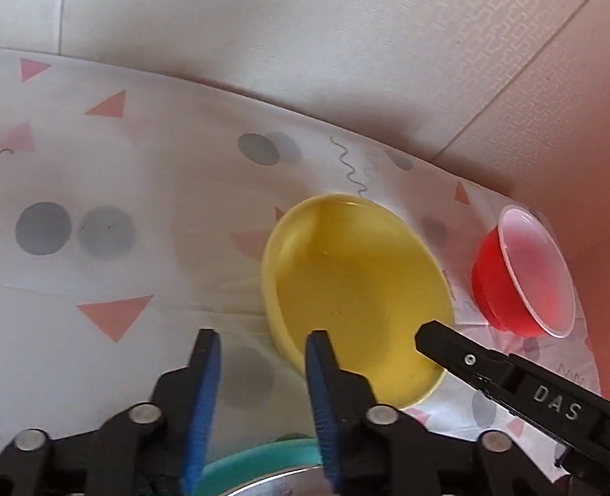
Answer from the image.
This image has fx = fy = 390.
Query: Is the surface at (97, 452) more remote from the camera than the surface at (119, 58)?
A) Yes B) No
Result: B
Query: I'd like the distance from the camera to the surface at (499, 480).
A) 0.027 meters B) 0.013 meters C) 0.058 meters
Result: C
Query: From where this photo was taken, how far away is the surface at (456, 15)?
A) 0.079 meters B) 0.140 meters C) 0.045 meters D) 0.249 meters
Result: D
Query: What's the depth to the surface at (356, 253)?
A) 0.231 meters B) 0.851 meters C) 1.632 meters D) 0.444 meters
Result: A
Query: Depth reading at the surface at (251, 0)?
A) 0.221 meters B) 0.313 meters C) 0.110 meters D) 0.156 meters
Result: A
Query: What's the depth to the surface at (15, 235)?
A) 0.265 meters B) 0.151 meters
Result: B
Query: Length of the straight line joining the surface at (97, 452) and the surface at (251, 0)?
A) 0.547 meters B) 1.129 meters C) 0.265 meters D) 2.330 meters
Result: C
